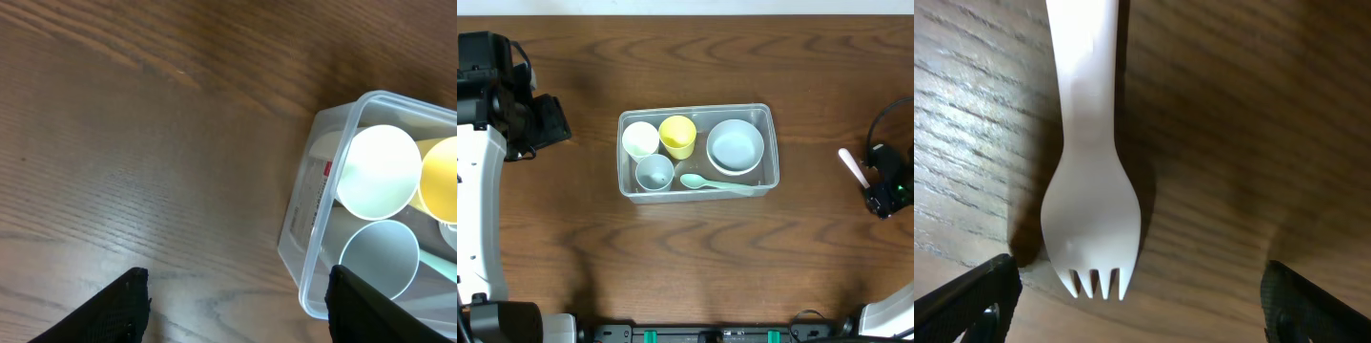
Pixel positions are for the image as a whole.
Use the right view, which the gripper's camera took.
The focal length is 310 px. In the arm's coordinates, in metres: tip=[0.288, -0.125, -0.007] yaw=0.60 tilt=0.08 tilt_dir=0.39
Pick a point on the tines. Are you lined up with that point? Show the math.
Tines: at (1093, 277)
Going straight down, the gripper lands at: (1134, 277)
Error right in the picture ≈ -0.013 m
Error up in the picture ≈ -0.002 m
Picture right, in the arm's axes = (cos(yaw), sin(yaw)) = (cos(0.60), sin(0.60)) = (0.825, 0.565)
Picture up, in the arm's axes = (-sin(yaw), cos(yaw)) = (-0.565, 0.825)
Move = error right × picture right + error up × picture up = -0.013 × (0.825, 0.565) + (-0.002) × (-0.565, 0.825) = (-0.010, -0.009) m
New position = tip + move = (0.288, -0.125) + (-0.010, -0.009) = (0.278, -0.134) m
Distance to move = √((-0.010)² + (-0.009)²) = 0.013 m
Lined up (within 0.02 m)? 0.013 < 0.02, so yes
